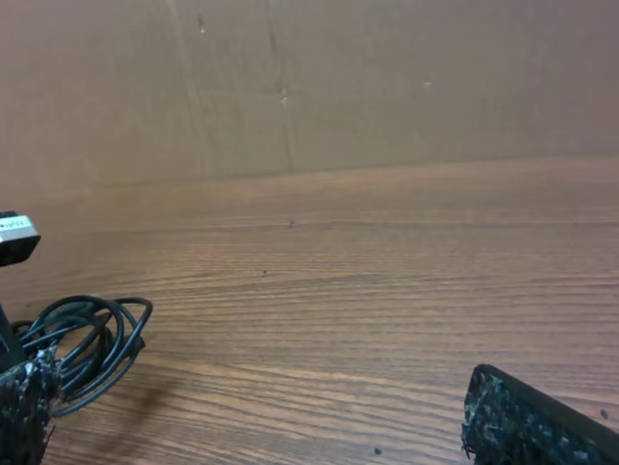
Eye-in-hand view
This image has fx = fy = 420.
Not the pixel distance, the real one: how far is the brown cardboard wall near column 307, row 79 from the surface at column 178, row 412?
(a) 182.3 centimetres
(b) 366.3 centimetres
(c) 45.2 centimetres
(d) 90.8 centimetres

c

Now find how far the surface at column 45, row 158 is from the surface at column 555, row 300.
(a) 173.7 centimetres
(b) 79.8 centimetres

b

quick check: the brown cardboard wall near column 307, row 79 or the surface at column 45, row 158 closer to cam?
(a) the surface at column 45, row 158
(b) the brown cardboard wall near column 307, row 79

b

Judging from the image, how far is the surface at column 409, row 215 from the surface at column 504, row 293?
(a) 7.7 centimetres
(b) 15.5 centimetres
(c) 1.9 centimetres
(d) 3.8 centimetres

b

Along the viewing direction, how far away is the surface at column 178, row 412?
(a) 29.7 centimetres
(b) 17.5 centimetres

a

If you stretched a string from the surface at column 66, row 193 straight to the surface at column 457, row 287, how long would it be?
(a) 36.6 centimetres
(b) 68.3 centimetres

b

